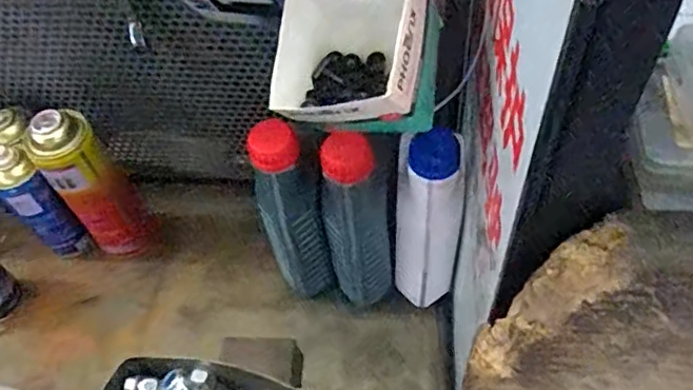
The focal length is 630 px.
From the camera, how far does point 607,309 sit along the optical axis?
313mm

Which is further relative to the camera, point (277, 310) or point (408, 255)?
point (277, 310)

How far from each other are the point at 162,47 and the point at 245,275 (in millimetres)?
293

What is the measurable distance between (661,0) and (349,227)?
1.493ft

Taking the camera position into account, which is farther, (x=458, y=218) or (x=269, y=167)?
(x=458, y=218)

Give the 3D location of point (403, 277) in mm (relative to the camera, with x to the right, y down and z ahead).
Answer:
(64, 92, 700)

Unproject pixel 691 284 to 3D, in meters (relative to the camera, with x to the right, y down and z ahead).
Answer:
(0.162, 0.042, 0.293)

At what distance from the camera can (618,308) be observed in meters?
0.312

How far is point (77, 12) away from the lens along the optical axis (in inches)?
26.00

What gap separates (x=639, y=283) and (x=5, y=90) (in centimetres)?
75.4

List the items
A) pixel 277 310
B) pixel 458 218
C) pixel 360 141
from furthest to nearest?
pixel 277 310 > pixel 458 218 > pixel 360 141

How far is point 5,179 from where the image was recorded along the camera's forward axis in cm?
70.8

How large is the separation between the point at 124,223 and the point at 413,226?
365 millimetres

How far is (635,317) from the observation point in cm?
31.6

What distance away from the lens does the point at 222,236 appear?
0.819m

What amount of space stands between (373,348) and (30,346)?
41.9 cm

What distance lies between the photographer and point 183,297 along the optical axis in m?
0.782

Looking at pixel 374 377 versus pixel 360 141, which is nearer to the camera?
pixel 360 141

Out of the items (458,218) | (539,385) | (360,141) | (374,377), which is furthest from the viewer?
(374,377)

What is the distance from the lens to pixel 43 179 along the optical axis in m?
0.693

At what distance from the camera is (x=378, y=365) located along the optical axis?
2.312 feet

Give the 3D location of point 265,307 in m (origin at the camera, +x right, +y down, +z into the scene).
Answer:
(-0.099, 0.138, 0.774)

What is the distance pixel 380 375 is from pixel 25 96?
549mm
